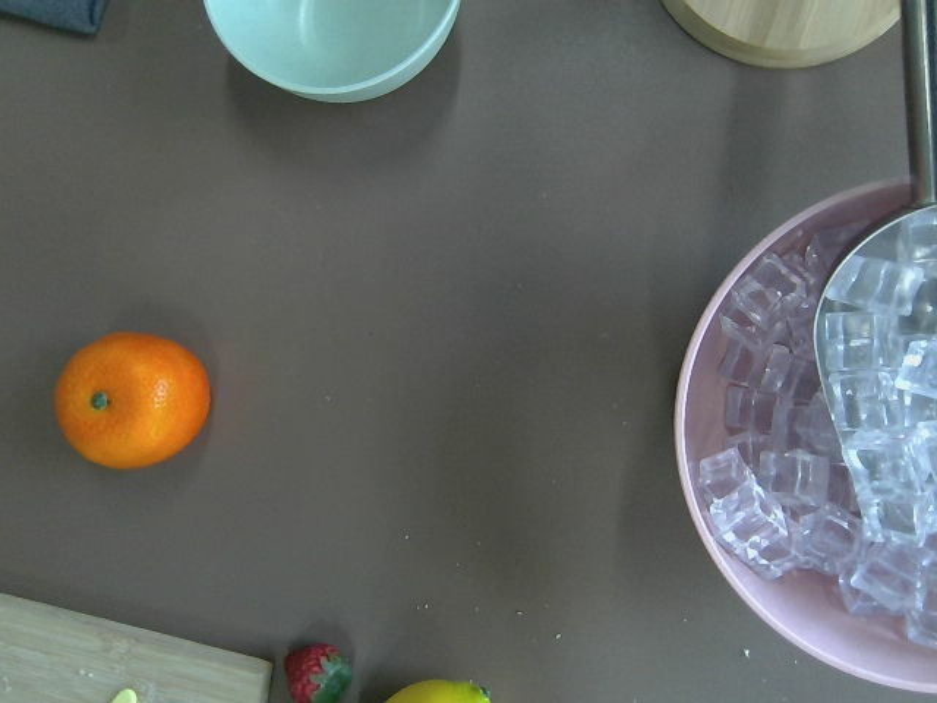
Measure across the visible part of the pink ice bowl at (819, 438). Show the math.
Physical size ≈ 16.9 cm
Edge pixels: (805, 211), (805, 651)
Size in pixels = 651 - 211 = 440 px
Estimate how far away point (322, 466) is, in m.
0.381
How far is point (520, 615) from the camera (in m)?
0.367
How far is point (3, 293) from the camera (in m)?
0.404
